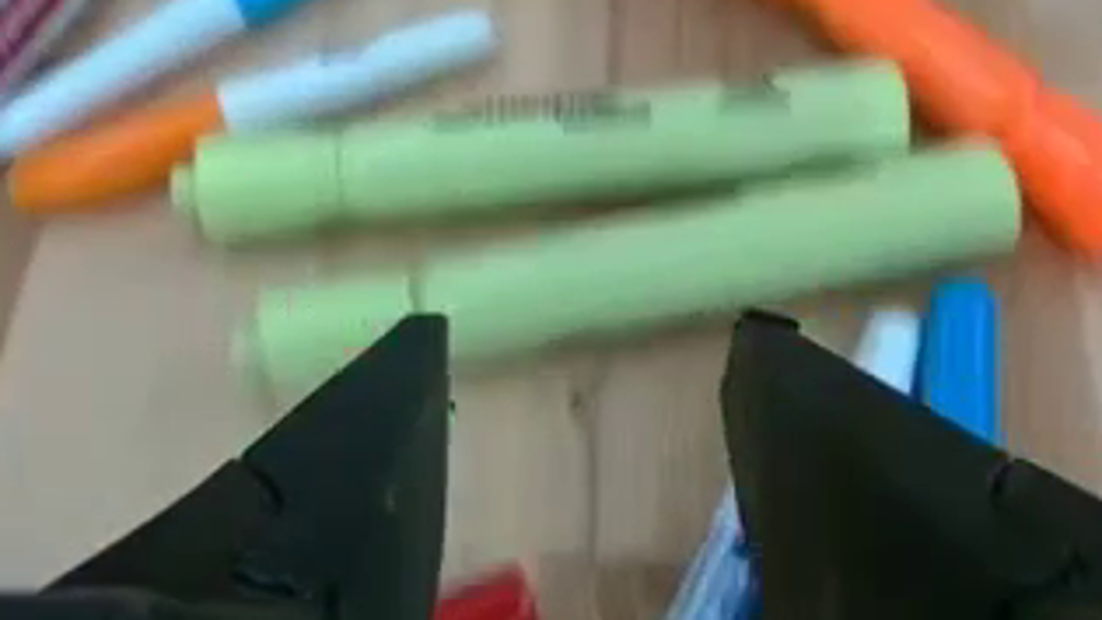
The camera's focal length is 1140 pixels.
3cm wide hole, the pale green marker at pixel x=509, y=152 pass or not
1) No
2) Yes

2

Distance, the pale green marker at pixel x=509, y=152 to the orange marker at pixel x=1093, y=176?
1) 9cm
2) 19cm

1

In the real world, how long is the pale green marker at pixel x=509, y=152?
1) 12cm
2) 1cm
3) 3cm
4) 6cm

1

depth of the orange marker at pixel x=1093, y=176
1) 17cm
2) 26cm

1

